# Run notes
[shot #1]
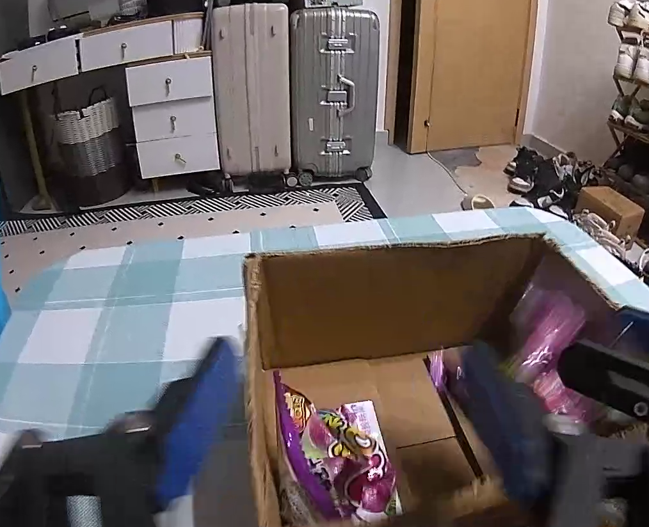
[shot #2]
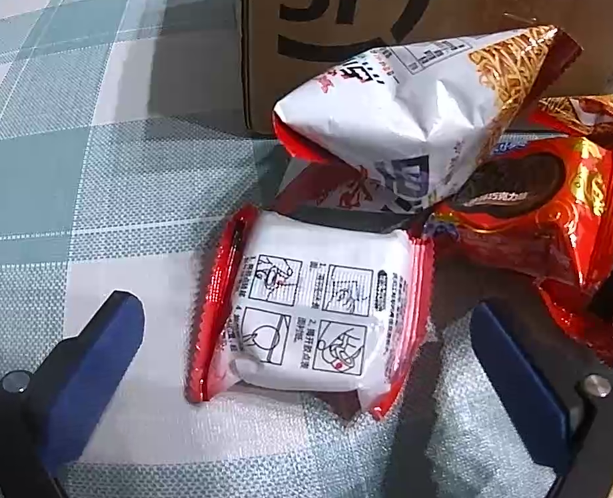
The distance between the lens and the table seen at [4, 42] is 0.25 meters.
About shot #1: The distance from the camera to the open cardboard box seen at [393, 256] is 0.26 meters.
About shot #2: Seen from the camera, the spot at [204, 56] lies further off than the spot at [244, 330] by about 0.11 meters.
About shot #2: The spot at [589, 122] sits 0.16 meters from the camera.
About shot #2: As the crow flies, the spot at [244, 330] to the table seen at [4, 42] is 0.33 meters.
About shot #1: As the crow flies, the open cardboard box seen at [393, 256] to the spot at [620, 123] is 2.07 meters.
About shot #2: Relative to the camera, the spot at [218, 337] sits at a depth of 0.15 meters.
